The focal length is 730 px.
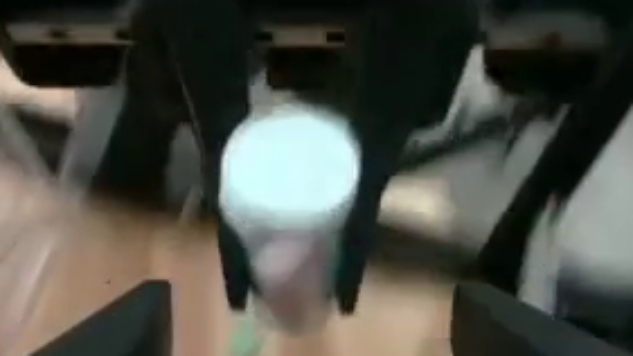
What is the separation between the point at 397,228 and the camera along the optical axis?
725 mm

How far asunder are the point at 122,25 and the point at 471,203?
0.566 m

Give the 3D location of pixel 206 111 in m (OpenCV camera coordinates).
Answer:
(-0.030, -0.018, 0.197)

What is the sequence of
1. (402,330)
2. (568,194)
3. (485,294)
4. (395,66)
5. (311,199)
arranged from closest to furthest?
(485,294) < (311,199) < (395,66) < (402,330) < (568,194)

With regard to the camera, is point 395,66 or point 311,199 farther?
point 395,66

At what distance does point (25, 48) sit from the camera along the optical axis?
222 millimetres

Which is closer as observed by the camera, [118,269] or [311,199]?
[311,199]

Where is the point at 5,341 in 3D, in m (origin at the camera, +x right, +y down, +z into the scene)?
(-0.194, 0.102, 0.439)

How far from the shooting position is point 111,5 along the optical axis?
0.211m

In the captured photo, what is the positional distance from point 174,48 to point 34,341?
0.318 metres

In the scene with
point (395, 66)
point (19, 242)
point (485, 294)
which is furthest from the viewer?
point (19, 242)

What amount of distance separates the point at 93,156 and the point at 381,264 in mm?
286

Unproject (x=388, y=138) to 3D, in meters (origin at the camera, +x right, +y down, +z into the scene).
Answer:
(0.020, -0.011, 0.205)

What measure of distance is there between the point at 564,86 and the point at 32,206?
0.449m

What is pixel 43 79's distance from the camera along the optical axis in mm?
235

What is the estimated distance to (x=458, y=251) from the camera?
0.732 metres

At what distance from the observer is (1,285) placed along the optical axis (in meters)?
0.475

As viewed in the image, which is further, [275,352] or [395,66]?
[275,352]

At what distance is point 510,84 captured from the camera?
0.760ft

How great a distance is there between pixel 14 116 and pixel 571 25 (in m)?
0.551

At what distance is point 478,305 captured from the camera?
0.324 feet

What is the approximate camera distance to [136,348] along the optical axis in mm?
80

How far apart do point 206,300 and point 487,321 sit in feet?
1.562
